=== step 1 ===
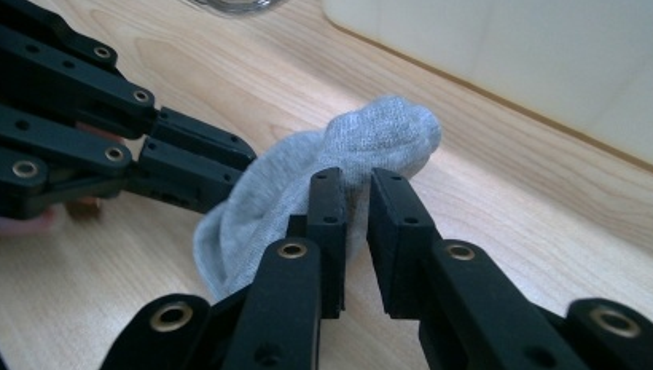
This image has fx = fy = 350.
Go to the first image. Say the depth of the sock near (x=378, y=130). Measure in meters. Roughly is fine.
0.09 meters

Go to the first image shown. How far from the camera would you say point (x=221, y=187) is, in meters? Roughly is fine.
0.12 meters

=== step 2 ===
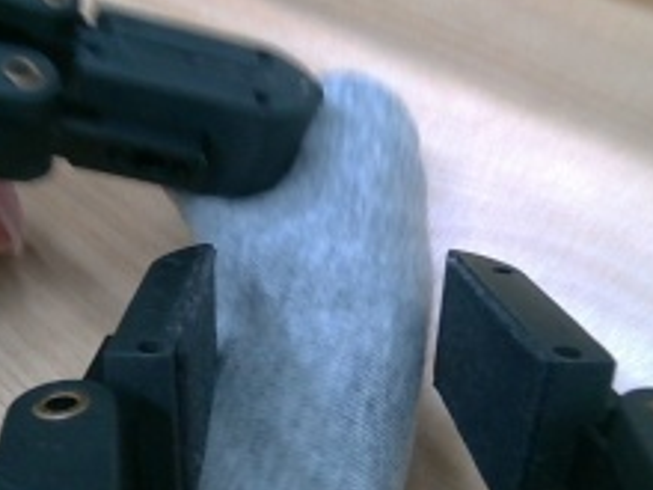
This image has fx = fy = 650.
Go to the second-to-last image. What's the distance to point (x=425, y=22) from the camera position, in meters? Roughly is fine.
0.17 meters

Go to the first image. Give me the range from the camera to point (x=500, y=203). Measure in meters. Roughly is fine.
0.15 meters

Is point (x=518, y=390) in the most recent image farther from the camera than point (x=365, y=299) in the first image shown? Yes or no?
No

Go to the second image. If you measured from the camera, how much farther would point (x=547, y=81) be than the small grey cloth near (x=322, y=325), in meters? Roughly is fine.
0.07 meters

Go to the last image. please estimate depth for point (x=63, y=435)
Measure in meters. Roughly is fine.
0.06 meters

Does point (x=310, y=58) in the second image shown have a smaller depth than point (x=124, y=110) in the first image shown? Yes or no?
No

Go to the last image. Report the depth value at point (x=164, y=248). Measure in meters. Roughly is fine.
0.15 meters

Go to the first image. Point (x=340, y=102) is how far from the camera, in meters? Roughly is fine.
0.18 meters

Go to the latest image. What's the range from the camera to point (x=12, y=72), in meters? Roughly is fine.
0.09 meters

